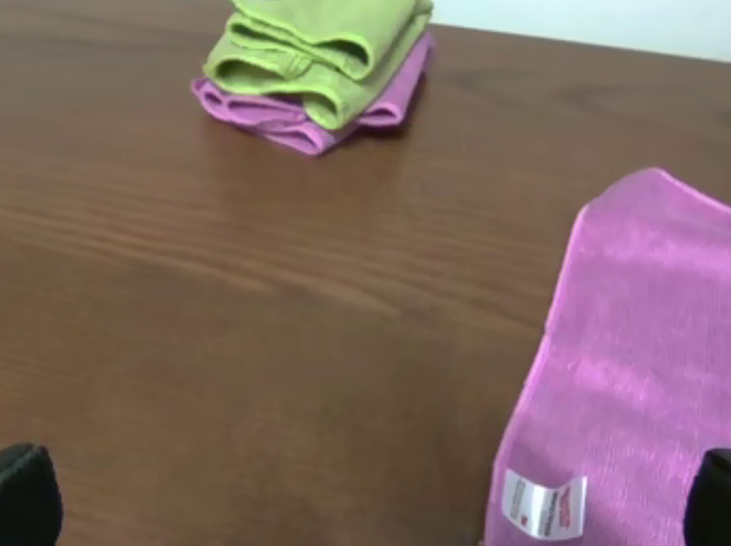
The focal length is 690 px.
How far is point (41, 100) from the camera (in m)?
0.47
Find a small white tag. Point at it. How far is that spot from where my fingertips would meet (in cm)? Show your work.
Where the fingertips would meet: pixel (360, 484), depth: about 9.5 cm
Small white tag: pixel (543, 511), depth: about 25.5 cm
Ahead = object depth - fingertip depth = 25.5 - 9.5 = 16.0 cm
Right of the fingertips: about 6.7 cm
Down from the fingertips: about 6.7 cm
Straight-line distance = sqrt(ahead^2 + right^2 + down^2) = sqrt(16.0^2 + 6.7^2 + 6.7^2) = 18.6 cm
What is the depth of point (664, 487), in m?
0.27
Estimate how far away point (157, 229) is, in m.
0.37
